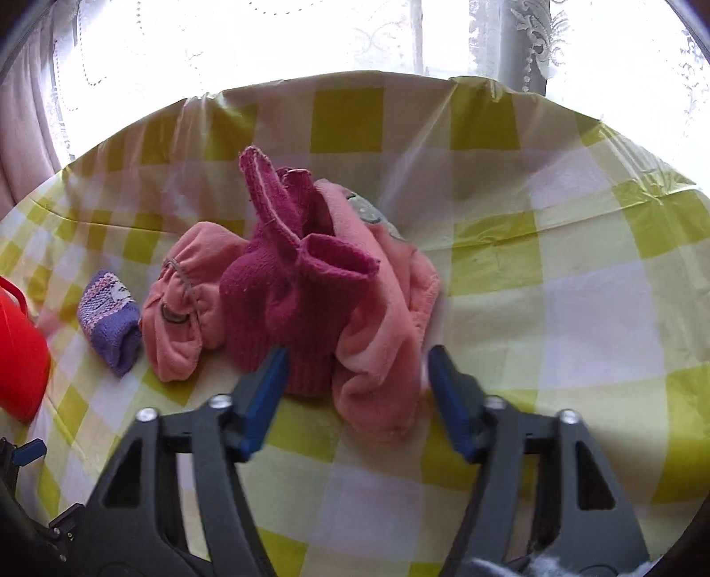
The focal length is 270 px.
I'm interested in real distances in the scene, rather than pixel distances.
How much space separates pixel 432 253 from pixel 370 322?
6.8 cm

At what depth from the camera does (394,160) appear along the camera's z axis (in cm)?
17.3

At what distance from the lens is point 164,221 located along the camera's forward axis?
21.2 cm

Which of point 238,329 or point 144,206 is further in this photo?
point 144,206

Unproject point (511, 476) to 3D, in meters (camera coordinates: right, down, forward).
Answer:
(0.036, 0.046, 0.045)

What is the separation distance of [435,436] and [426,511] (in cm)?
4.1

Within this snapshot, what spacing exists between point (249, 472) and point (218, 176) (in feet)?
0.710

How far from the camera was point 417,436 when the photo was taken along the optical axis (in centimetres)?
11.6

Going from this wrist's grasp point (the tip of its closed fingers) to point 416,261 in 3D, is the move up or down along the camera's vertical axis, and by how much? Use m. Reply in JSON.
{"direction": "up", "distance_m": 0.046}

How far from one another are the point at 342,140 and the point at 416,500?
22.4cm

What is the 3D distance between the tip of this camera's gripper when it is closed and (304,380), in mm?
32

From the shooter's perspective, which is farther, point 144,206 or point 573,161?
point 144,206

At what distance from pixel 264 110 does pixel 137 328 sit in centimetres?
20.9

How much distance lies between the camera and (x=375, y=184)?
0.585ft

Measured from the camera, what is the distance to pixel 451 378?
0.087 metres

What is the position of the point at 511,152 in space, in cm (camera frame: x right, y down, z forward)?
(9.1, -7.7, 13.1)

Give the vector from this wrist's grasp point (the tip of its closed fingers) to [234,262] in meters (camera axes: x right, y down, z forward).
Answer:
(-0.072, -0.047, 0.016)

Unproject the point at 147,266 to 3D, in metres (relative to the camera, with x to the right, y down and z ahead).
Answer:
(-0.199, -0.014, 0.201)

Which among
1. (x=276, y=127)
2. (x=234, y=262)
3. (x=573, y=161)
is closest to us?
(x=573, y=161)

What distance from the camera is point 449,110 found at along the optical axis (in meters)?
0.154

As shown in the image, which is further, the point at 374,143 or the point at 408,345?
the point at 374,143

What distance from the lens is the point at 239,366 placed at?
0.515ft

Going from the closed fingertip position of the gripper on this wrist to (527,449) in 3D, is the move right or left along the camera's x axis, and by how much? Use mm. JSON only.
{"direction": "right", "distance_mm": 51}

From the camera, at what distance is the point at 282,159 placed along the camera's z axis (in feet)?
0.611

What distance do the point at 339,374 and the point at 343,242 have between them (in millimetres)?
61

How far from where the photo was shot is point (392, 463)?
0.114m

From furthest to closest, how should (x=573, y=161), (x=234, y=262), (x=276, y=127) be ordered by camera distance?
(x=276, y=127) → (x=234, y=262) → (x=573, y=161)
